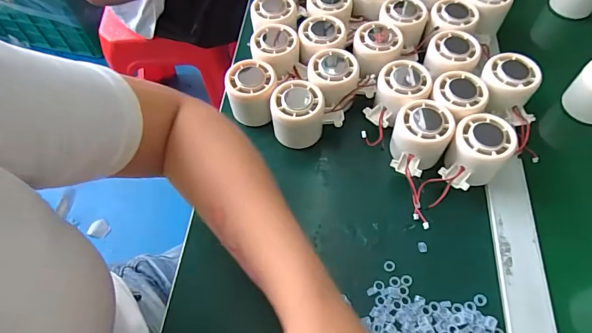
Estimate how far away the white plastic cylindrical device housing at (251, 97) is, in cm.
43.4
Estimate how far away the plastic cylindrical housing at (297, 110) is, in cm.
42.2
